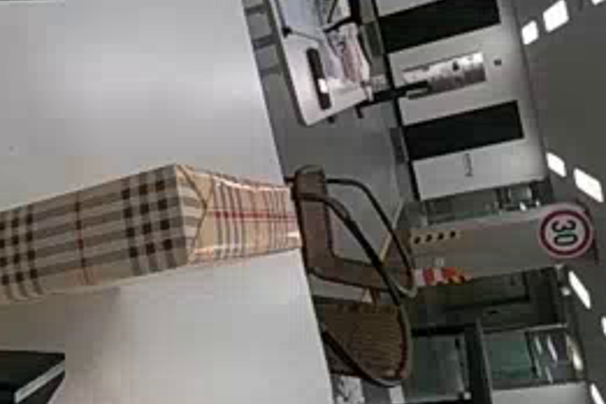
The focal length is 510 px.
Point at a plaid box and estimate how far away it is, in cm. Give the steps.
Location: (59, 244)
Opposite edges: (100, 185), (118, 279)
Size in pixels = √((118 − 100)² + (279 − 185)²) = 96 px
Physical size ≈ 3.0 cm
Distance = focal length × physical size / size in pixels = 510 × 3.0 / 96 = 15.9 cm
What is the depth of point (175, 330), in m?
0.317
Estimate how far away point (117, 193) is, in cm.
15.5
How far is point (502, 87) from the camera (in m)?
9.314
